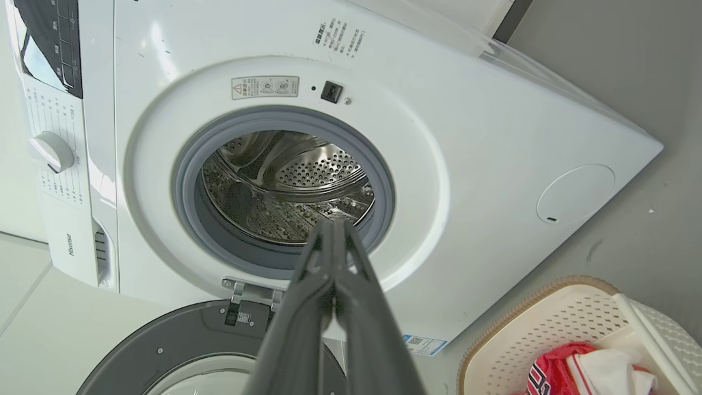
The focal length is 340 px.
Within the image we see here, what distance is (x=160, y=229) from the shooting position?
1.769 ft

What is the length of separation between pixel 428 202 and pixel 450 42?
0.227 meters

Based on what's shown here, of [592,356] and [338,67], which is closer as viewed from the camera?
[338,67]

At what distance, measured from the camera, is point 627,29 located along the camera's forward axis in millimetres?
623

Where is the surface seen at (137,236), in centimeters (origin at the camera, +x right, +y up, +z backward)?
(-34.9, -6.3, -52.3)

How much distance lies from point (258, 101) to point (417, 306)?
48.7 centimetres

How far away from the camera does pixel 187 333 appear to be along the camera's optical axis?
1.784 feet

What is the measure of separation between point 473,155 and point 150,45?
1.339ft

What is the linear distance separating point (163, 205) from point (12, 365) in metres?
1.067

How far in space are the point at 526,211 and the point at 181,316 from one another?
0.587 m

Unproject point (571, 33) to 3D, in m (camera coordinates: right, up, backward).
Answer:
(0.463, 0.346, -0.744)

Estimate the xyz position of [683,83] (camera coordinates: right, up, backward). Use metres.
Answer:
(0.485, 0.166, -0.511)

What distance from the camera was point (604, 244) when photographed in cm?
55.3

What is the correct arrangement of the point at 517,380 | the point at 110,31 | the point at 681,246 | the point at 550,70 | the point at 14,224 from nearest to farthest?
1. the point at 110,31
2. the point at 681,246
3. the point at 517,380
4. the point at 550,70
5. the point at 14,224

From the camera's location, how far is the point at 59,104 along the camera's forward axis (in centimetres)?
39.3

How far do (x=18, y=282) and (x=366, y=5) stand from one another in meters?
1.590

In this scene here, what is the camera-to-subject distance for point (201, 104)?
413 mm

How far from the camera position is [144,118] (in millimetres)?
410

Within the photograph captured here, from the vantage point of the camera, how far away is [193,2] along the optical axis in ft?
1.091

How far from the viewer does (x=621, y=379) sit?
0.415 m

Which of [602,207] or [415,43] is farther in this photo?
[602,207]

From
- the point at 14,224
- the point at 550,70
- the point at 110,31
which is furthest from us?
the point at 14,224

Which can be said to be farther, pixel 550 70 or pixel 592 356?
pixel 550 70
